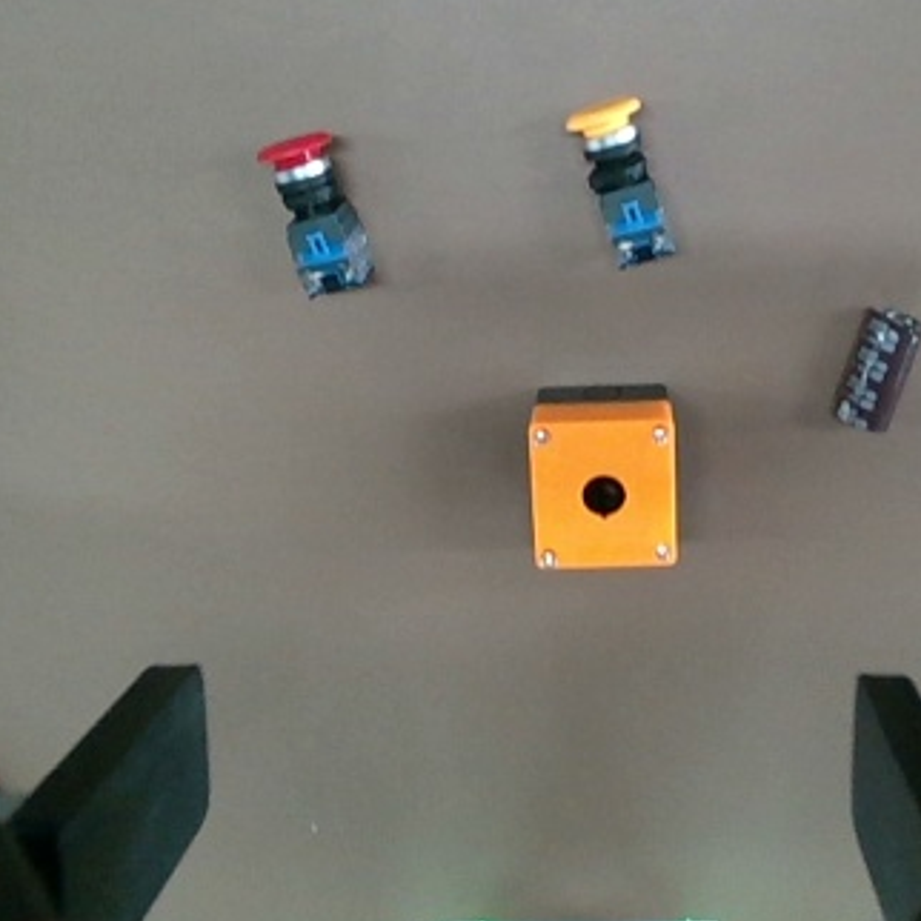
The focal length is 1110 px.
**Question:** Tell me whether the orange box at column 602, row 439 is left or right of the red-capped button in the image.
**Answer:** right

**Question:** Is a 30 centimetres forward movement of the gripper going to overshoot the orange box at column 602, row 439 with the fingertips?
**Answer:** no

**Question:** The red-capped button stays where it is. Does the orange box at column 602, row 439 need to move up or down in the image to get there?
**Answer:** up

